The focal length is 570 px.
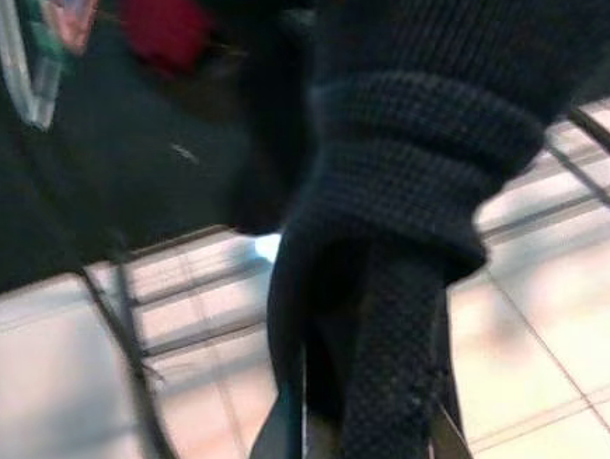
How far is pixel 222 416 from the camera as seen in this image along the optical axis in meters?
0.979

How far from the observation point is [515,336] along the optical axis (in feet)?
3.392

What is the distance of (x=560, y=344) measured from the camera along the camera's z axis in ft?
3.338

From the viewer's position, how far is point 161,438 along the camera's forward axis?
879mm

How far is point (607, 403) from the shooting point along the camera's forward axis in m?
0.943

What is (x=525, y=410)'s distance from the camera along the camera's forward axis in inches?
37.16

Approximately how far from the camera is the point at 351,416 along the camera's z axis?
0.221 feet
